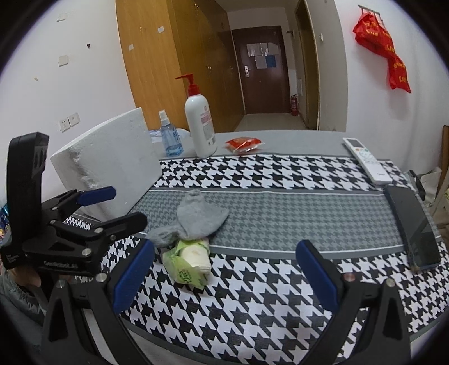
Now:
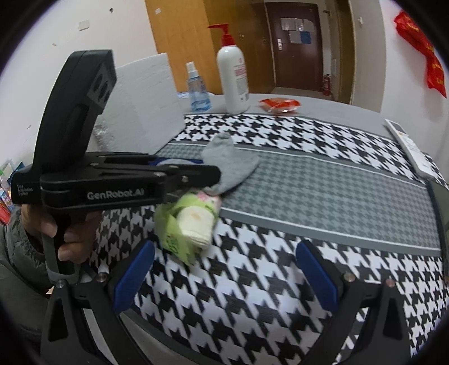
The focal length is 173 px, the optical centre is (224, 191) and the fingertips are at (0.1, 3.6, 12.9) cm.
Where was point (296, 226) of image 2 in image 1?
[271, 252]
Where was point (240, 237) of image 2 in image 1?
[235, 267]
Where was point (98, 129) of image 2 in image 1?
[91, 183]
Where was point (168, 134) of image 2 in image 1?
[148, 181]
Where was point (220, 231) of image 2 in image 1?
[218, 264]
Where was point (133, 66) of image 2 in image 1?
[115, 123]
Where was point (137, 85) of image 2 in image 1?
[119, 142]
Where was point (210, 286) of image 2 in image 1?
[218, 307]
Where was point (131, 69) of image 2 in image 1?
[114, 127]
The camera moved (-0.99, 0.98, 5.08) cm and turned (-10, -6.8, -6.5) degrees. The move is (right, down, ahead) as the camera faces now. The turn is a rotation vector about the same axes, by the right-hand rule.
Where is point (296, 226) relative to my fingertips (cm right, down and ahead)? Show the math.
In image 1: (271, 252)
Lens distortion: too large to triangulate
Depth ≈ 13.9 cm
Right of the camera ≈ 6.2 cm
Down from the camera ≈ 3.1 cm
Offset = (right, down, depth) − fingertips = (6.2, 3.1, 13.9) − (0.1, 3.6, 12.9) = (6.1, -0.5, 1.0) cm
Between the fingers? no
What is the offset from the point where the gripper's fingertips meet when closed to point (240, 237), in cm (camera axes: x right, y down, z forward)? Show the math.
In image 1: (235, 267)
Lens distortion: too large to triangulate
Depth ≈ 14.3 cm
Right of the camera = (x − centre x) × depth / focal length = (240 − 224) × 14.3 / 173 = 1.3 cm
Down from the camera = (y − centre y) × depth / focal length = (237 − 191) × 14.3 / 173 = 3.8 cm
Offset = (right, down, depth) − fingertips = (1.3, 3.8, 14.3) − (0.1, 3.6, 12.9) = (1.2, 0.2, 1.4) cm
Between the fingers? maybe
